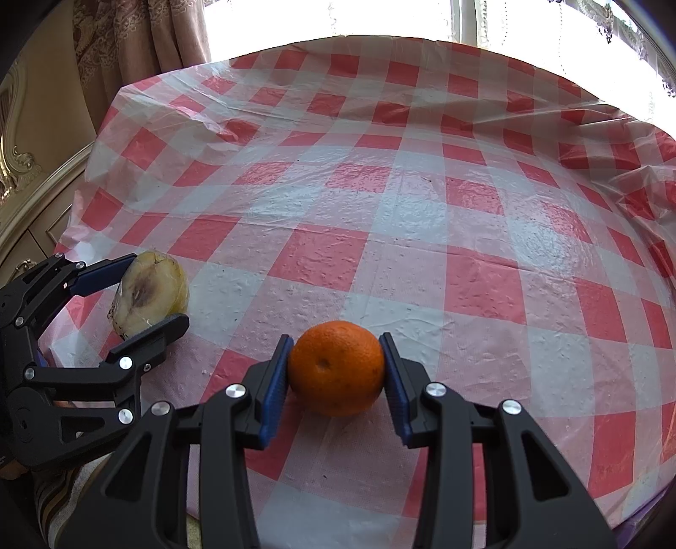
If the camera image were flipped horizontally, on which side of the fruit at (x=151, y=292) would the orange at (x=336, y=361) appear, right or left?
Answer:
left
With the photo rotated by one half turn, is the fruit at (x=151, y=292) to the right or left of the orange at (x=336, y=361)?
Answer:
right
